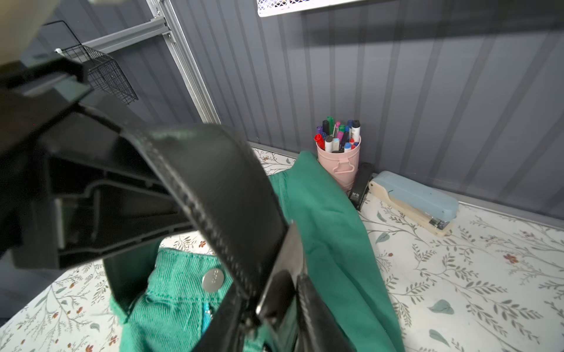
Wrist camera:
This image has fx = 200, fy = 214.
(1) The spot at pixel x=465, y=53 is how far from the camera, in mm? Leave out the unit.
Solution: 295
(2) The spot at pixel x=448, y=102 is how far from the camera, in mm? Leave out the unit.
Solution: 343
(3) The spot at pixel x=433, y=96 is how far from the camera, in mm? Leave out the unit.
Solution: 350
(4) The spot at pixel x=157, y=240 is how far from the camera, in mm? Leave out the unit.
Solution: 105
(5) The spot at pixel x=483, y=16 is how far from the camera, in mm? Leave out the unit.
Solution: 266
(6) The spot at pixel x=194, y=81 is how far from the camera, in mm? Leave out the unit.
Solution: 687
